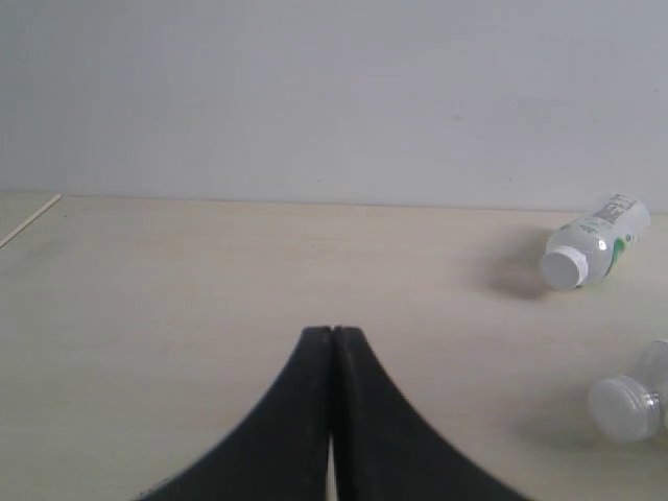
Going 19 cm along the direction the fingers point: short of the white cap near (565, 268) still? (yes/no)
yes
how much to nudge the hand left or right for the white cap near (565, 268)
21.9 cm to the right
What advance is still needed to bring the fingertips level with the bottle near (586, 247)?
approx. 35.9 cm
Align with the bottle near (586, 247): left or right?
right
